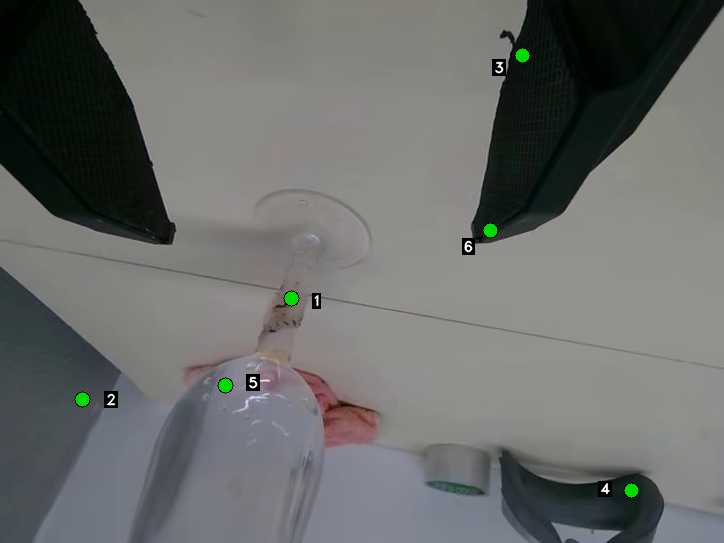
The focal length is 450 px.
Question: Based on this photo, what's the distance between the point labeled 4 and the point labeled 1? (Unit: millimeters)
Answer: 494 mm

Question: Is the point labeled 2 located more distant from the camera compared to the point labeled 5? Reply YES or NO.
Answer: YES

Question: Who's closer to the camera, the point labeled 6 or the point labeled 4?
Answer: the point labeled 6

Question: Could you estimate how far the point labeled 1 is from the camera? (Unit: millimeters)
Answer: 237 mm

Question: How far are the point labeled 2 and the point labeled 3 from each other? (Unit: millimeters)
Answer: 708 mm

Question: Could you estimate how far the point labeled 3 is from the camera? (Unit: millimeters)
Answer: 72 mm

